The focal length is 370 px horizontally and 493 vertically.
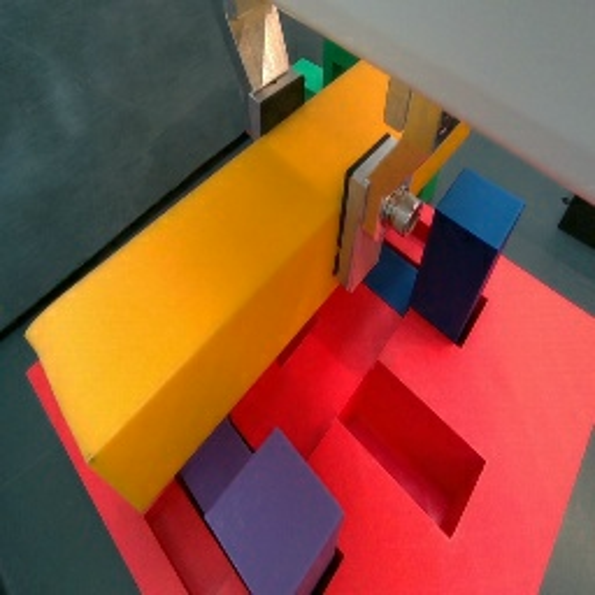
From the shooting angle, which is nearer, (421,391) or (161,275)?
(161,275)

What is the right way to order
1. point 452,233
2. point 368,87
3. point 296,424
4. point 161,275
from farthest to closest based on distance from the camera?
point 296,424, point 452,233, point 368,87, point 161,275

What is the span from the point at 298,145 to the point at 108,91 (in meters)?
0.252

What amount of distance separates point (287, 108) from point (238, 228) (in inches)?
1.80

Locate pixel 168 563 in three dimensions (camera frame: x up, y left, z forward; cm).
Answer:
(-8.2, 5.1, 15.0)

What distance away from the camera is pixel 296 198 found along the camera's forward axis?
116mm

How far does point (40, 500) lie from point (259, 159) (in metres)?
0.209

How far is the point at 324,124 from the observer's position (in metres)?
0.133

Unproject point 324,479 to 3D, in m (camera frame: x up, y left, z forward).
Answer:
(-0.061, -0.015, 0.165)

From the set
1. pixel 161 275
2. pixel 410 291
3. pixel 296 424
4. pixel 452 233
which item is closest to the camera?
pixel 161 275

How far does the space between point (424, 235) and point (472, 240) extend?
8.4 cm

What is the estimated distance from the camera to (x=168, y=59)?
1.078ft

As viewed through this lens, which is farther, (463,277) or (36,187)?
(36,187)

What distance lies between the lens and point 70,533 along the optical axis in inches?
8.13

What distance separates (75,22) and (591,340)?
1.296 feet

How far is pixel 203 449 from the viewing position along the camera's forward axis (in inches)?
7.16

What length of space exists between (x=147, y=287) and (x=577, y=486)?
0.819 ft

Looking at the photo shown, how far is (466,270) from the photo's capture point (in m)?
0.168

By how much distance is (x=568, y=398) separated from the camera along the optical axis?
179mm

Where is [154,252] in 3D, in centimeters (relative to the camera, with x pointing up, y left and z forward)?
(1.0, 3.9, 10.3)

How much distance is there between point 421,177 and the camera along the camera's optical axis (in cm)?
15.8

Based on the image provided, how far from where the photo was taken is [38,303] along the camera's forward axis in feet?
0.938

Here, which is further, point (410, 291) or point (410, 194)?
point (410, 291)
